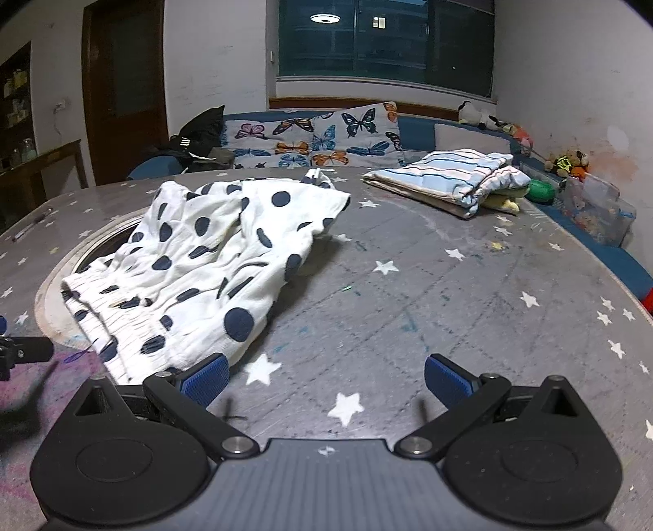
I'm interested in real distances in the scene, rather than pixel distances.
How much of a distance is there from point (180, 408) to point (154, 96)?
2302 millimetres

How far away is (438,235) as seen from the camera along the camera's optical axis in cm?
34.4

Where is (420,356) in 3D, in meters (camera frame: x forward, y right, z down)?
(0.190, 0.062, 0.048)

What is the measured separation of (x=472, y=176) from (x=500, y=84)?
212.0cm

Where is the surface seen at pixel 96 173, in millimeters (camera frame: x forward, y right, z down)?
(1723, -1762, -843)

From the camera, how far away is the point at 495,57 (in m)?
1.577

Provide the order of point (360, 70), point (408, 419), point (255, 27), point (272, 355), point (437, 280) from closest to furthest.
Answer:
point (408, 419)
point (272, 355)
point (437, 280)
point (255, 27)
point (360, 70)

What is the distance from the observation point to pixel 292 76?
81.46 inches

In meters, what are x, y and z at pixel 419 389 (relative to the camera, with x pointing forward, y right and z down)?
(0.168, 0.056, 0.063)

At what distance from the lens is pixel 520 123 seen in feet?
5.204

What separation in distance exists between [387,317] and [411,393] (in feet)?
0.224

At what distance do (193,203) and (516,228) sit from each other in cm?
42.0

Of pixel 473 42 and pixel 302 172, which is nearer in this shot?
pixel 302 172

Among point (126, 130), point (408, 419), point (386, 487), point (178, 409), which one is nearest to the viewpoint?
point (386, 487)

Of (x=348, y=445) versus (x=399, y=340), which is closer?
(x=348, y=445)

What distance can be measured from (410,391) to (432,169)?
14.83 inches

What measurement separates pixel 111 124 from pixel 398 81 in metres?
2.272

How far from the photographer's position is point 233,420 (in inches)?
5.90

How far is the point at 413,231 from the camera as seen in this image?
0.349 metres

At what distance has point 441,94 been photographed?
2017 mm

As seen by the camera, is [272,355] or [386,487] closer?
[386,487]

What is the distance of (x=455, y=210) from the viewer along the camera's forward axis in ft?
1.295

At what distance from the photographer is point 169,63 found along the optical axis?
1.480m
